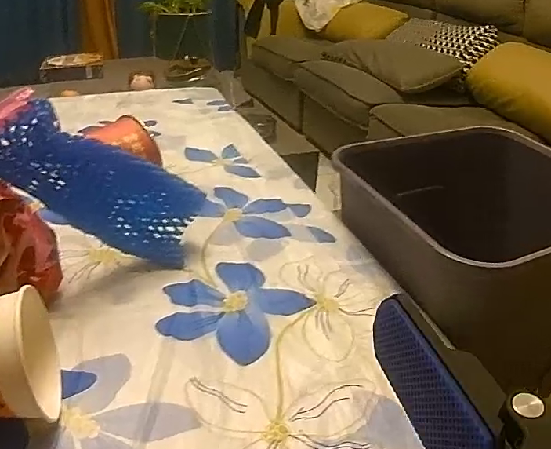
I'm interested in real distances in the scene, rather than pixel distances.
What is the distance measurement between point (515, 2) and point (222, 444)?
214.5cm

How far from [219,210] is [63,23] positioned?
123.12 inches

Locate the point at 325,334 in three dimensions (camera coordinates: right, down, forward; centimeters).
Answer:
(3.6, 7.5, 32.4)

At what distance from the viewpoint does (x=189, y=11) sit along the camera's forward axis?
1.444 metres

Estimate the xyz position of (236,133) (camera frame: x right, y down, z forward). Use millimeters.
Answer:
(-51, -120, 633)

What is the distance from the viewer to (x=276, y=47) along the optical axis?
247.1 centimetres

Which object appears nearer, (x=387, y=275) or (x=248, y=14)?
(x=387, y=275)

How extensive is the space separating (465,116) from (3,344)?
1.678 m

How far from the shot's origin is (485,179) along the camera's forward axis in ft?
1.603

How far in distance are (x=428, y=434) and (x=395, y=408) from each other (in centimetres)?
20.0

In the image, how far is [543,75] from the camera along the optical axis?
148.8 cm

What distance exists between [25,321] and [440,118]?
1.551m

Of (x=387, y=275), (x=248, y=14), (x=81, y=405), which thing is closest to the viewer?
(x=81, y=405)

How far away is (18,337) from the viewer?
20.2cm

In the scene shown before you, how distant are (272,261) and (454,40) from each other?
1847 millimetres

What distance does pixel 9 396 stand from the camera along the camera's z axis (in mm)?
198

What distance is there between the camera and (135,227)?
35.5 centimetres

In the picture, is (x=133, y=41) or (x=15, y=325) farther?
(x=133, y=41)

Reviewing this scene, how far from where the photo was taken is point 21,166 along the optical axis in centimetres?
29.1

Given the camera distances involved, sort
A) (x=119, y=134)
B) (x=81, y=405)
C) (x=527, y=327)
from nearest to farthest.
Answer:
(x=81, y=405)
(x=527, y=327)
(x=119, y=134)

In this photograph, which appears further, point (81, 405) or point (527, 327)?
point (527, 327)

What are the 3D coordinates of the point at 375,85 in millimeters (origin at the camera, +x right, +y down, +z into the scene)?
(413, -536, 1849)

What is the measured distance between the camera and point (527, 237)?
452 mm
